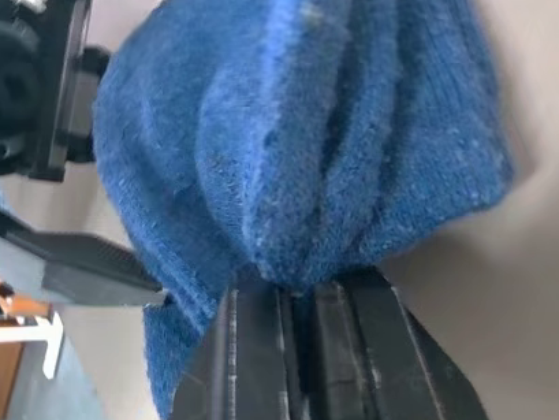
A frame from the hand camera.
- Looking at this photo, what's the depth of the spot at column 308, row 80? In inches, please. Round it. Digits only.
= 3
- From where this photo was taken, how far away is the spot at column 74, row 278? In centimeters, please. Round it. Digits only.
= 12
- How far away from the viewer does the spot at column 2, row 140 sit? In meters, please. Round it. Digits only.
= 0.15
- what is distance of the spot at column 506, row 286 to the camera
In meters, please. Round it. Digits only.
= 0.09
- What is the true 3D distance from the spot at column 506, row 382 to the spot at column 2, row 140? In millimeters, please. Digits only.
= 137
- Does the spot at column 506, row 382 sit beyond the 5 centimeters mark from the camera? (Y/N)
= Y
